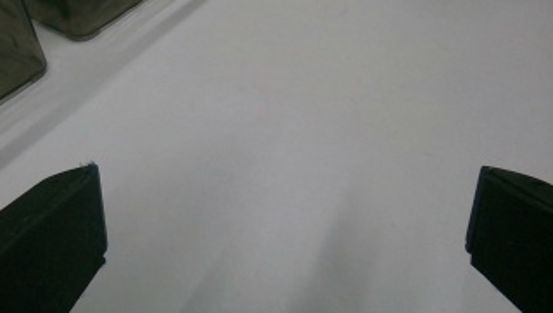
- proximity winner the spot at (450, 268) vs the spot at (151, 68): the spot at (450, 268)
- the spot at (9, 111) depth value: 6.7 in
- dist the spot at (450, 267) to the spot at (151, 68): 6.8 in
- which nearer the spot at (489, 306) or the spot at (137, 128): the spot at (489, 306)
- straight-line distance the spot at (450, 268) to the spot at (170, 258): 4.4 in
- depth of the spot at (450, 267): 6.1 in
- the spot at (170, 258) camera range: 5.5 in
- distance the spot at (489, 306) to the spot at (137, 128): 6.5 in
